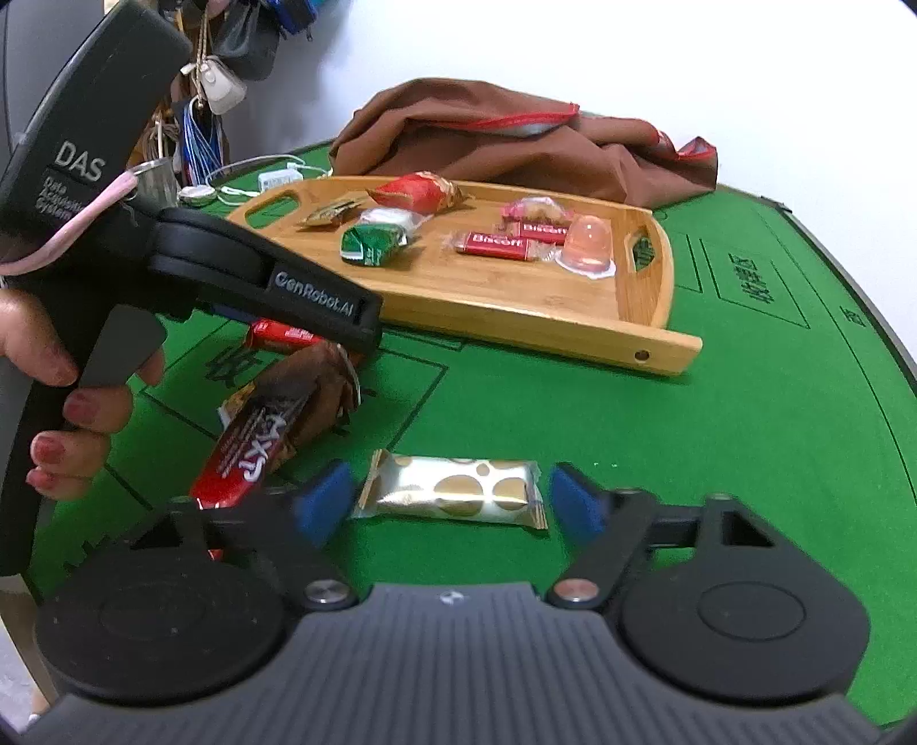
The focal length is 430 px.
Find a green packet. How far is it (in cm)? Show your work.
Location: (364, 244)
Edges: (373, 224), (373, 266)
Size in pixels = 266 − 224 = 42 px
True size ≈ 2.9 cm
Depth = focal length × true size ÷ size in pixels = 430 × 2.9 ÷ 42 = 29.7 cm
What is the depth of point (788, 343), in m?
0.251
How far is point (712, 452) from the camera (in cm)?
17.7
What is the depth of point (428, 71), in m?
0.785
